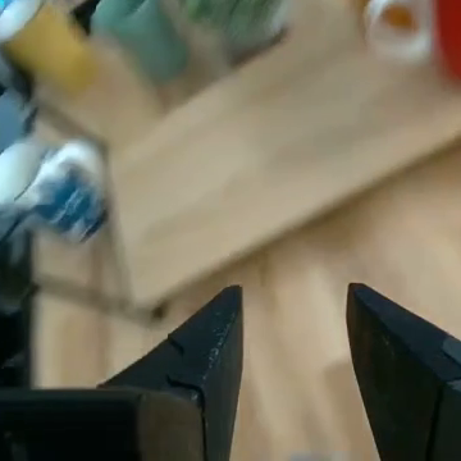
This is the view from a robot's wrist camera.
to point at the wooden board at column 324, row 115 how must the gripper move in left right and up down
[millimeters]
right 45 millimetres / up 24 millimetres
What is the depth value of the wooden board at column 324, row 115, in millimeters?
about 357 millimetres
